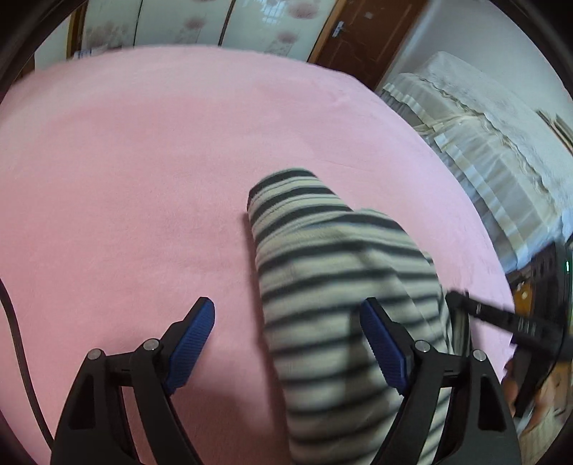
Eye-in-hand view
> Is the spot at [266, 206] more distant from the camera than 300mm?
No.
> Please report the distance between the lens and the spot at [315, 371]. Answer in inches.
About 3.7in from the camera.
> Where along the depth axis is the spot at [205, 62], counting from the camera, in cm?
Looks like 46.0cm.
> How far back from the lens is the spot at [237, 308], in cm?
I'd estimate 13.4cm.
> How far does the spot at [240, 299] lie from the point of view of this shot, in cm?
Somewhere near 13.8cm.
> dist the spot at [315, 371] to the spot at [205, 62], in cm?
Close to 75.0cm.
